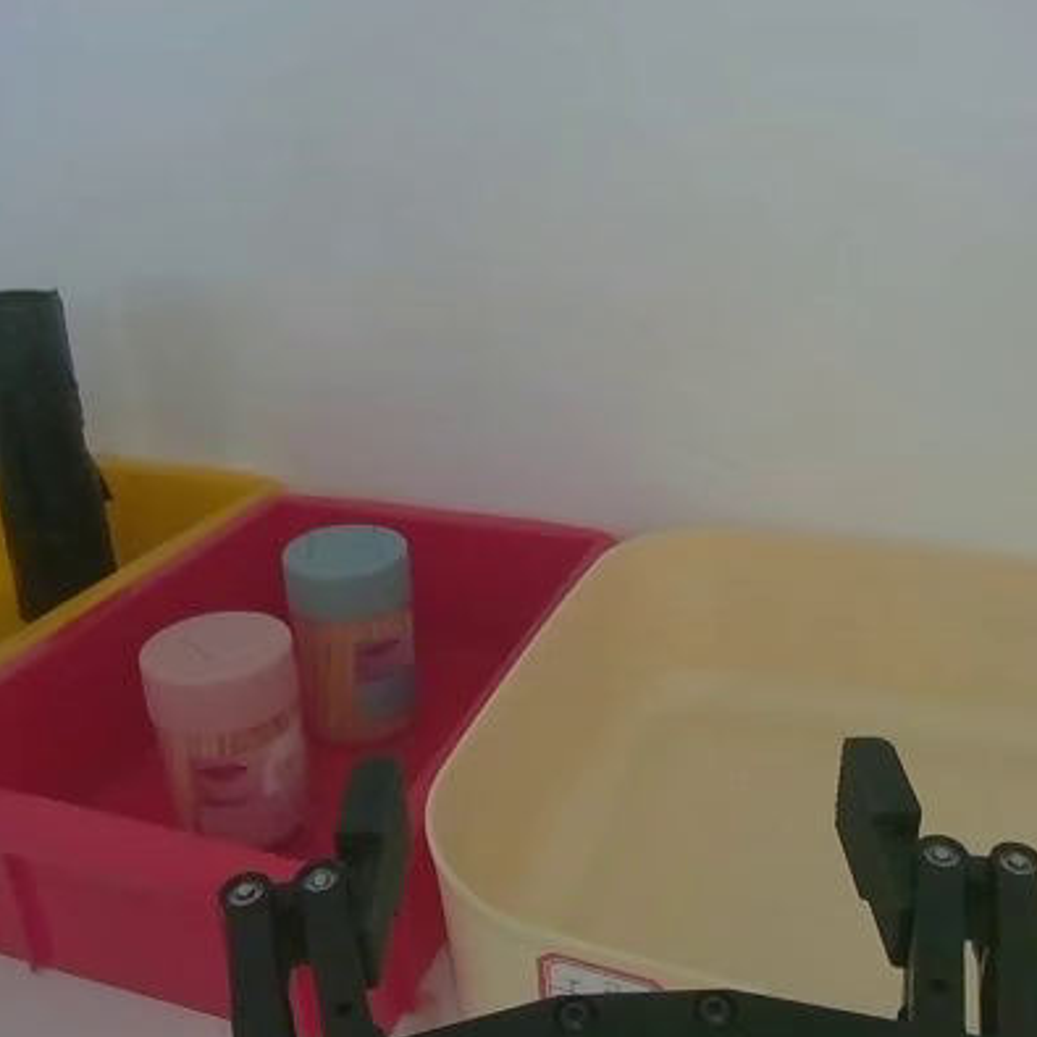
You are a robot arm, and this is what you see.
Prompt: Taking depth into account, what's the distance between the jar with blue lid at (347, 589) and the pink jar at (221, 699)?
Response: about 3.1 inches

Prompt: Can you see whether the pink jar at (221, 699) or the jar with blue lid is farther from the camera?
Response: the jar with blue lid

